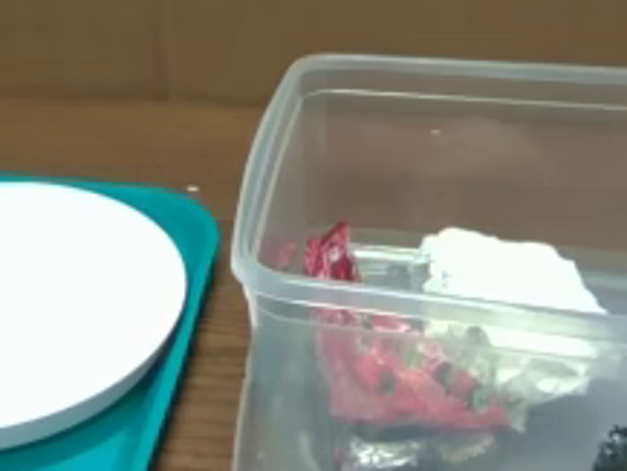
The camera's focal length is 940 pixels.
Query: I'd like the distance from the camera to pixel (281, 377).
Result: 29.4 centimetres
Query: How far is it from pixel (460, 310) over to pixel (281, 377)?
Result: 5.9 centimetres
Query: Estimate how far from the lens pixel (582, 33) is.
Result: 58.9 centimetres
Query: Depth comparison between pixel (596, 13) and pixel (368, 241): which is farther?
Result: pixel (596, 13)
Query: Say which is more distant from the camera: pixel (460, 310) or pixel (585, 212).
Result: pixel (585, 212)
